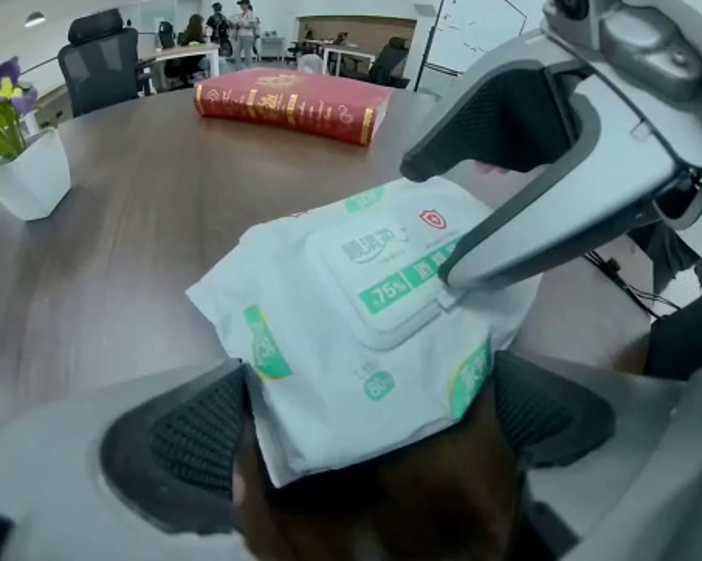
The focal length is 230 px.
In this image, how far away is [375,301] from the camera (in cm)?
9.8

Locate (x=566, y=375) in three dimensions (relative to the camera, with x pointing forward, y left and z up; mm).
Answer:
(40, -48, -24)

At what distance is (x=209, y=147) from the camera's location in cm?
22.3

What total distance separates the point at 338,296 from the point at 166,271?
0.12m

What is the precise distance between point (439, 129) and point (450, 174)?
0.535ft

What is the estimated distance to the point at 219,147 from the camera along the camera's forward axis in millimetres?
224

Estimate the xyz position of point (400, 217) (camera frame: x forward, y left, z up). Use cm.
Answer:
(12.3, -2.7, 3.4)

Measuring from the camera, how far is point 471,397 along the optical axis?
92 millimetres

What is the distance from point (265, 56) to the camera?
3.73 metres

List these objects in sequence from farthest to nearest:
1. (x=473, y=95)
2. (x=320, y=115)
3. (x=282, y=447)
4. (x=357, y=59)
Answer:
(x=357, y=59) → (x=320, y=115) → (x=473, y=95) → (x=282, y=447)

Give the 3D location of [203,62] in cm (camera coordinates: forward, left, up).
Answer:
(211.9, 210.8, 286.4)

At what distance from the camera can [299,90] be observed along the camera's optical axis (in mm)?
250

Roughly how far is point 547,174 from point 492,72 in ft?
0.26

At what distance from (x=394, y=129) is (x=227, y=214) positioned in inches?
11.77

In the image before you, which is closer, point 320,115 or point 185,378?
point 185,378

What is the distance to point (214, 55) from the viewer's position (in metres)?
1.57

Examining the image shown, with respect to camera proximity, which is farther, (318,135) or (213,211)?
(318,135)

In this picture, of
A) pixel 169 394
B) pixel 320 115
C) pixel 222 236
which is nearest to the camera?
pixel 169 394

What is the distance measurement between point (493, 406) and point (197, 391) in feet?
0.44

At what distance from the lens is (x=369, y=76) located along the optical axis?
2.52 metres

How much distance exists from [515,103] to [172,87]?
4.37m

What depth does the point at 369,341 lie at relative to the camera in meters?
0.09

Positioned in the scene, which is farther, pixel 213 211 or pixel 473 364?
pixel 213 211
